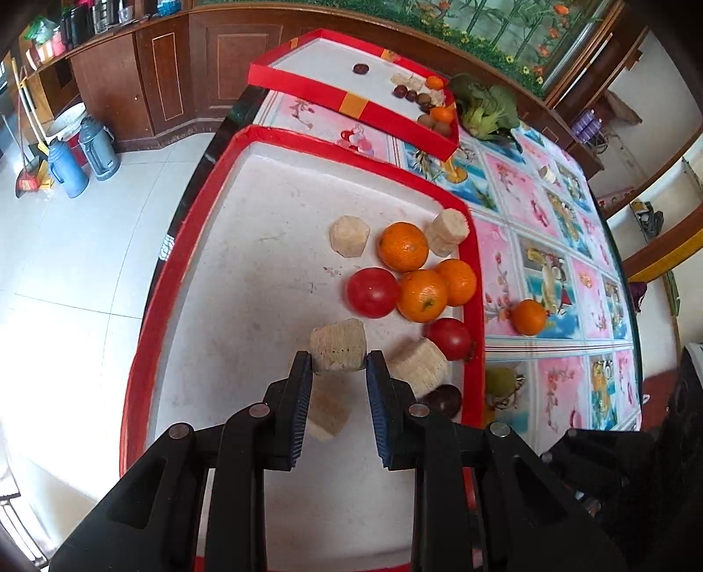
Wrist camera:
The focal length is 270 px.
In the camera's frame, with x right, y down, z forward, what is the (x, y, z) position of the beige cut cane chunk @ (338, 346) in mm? (0, 25, 114)
